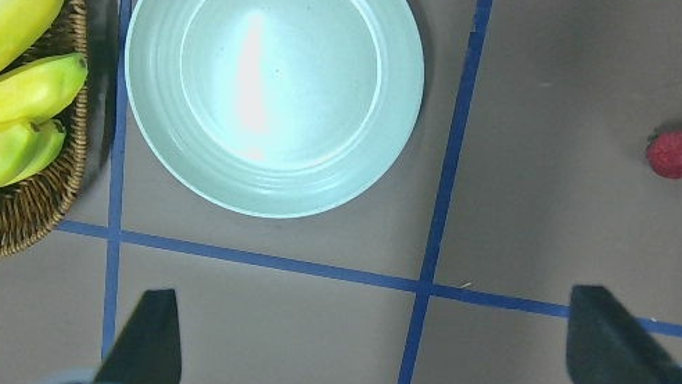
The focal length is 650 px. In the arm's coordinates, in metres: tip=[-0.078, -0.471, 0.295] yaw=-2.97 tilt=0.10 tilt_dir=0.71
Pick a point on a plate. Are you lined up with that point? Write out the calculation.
Plate: pixel (273, 61)
Spot straight below the gripper: (386, 94)
Error right in the picture: about -0.076 m
Error up in the picture: about 0.021 m
Picture right, in the arm's axes = (cos(yaw), sin(yaw)) = (cos(-2.97), sin(-2.97)) = (-0.985, -0.171)
Picture up, in the arm's axes = (-sin(yaw), cos(yaw)) = (0.171, -0.985)
Move = error right * picture right + error up * picture up = -0.076 * (-0.985, -0.171) + 0.021 * (0.171, -0.985) = (0.078, -0.008) m
Goal = tip + move = (-0.078, -0.471) + (0.078, -0.008) = (0.000, -0.479) m
Length of the move = sqrt(0.078^2 + (-0.008)^2) = 0.078 m
Lined up (within 0.02 m)? 0.078 >= 0.02, so no
